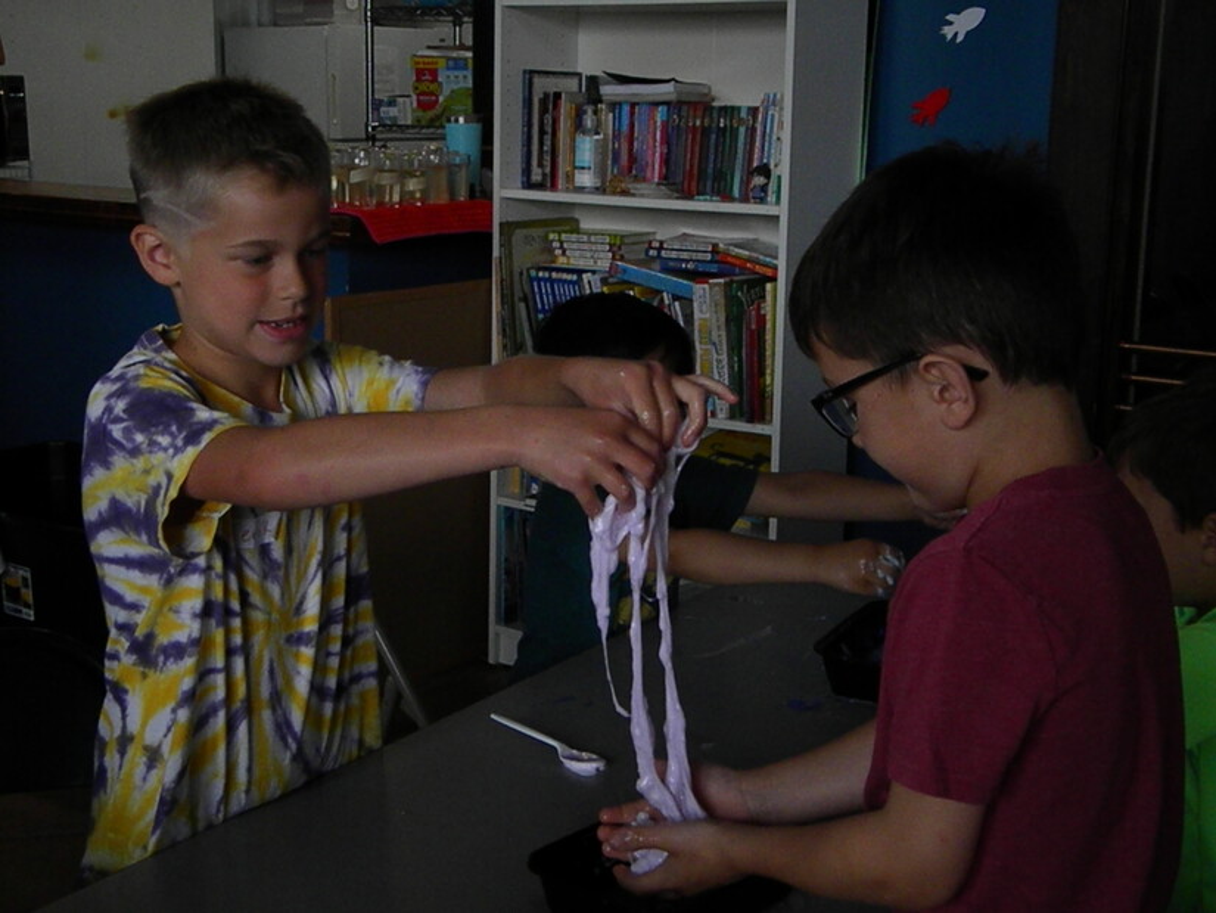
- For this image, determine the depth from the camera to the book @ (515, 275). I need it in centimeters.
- I'd say 389.8 cm.
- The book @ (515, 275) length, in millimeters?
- Around 243 mm, longest side.
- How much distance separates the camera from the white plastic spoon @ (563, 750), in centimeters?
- Looks like 226.2 cm.
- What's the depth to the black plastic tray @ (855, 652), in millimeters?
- About 2466 mm.
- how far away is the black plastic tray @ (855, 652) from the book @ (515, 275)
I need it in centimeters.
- Roughly 159.3 cm in a straight line.
